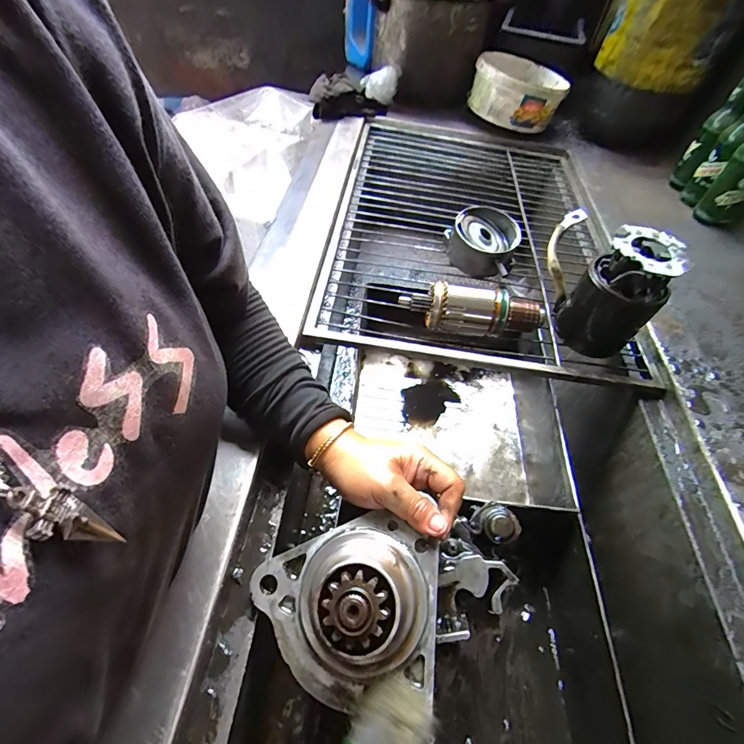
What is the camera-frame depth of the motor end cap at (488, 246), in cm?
56.4
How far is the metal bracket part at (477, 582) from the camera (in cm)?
32.2
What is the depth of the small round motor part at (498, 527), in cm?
35.2
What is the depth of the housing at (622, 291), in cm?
46.2
